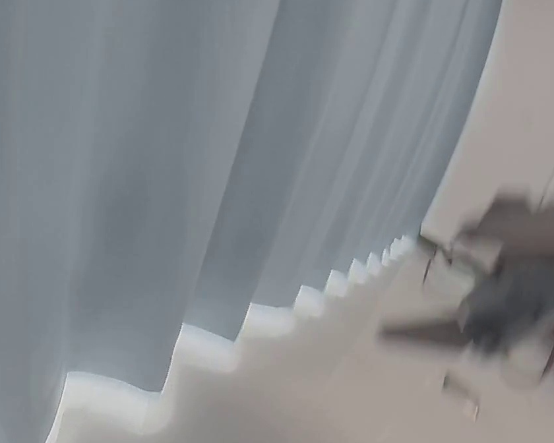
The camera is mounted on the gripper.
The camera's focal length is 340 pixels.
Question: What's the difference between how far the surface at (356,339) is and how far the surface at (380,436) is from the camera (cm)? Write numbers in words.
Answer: twenty-eight centimetres

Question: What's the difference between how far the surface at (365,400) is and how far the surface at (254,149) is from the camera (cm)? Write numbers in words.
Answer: twelve centimetres

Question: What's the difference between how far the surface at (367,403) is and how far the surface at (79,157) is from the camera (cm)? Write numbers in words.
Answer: thirty-five centimetres

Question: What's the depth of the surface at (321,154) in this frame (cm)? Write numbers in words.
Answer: sixty-nine centimetres

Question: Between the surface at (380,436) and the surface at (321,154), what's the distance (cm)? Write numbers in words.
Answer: fifty-four centimetres

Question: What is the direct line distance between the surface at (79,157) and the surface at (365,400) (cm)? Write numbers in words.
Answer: sixty-seven centimetres

